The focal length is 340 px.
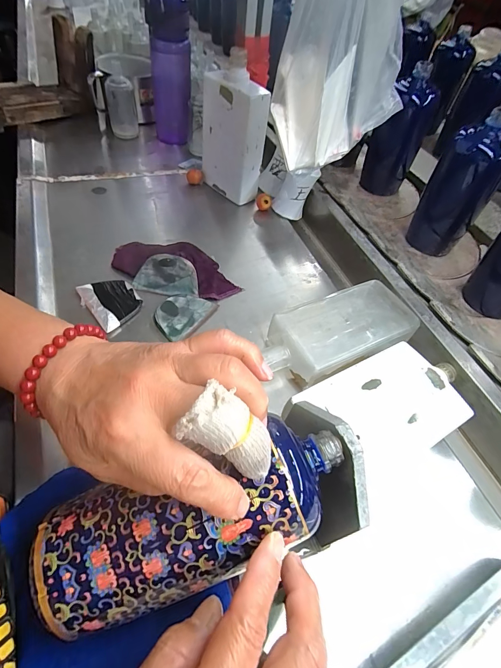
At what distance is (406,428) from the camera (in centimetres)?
33.7

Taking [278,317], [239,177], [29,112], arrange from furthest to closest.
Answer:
[29,112], [239,177], [278,317]

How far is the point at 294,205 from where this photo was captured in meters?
0.603

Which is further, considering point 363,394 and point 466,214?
point 466,214

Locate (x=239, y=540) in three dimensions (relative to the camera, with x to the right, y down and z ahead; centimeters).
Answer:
(-0.6, 11.3, 18.8)

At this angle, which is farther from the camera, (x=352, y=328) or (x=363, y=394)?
(x=352, y=328)

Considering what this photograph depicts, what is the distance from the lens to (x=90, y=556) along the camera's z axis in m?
0.185

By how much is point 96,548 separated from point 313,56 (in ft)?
1.496

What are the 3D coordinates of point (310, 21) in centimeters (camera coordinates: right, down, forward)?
(5.8, -30.1, 33.2)

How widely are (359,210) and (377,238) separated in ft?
0.270

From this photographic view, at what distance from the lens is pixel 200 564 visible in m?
0.187

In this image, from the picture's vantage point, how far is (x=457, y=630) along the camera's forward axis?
0.851ft

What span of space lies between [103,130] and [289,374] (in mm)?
675

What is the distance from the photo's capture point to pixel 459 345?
42.4 cm

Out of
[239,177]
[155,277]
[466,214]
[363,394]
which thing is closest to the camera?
[363,394]

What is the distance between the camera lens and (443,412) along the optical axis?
35.4 centimetres

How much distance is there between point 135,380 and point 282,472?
96 mm

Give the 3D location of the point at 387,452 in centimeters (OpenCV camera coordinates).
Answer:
(12.9, 11.2, 32.4)

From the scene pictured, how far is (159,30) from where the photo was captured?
0.594 m

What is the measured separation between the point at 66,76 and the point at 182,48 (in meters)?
0.329

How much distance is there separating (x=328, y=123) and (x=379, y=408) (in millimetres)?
329

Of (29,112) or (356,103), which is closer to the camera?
(356,103)

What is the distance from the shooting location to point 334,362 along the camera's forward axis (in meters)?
0.375
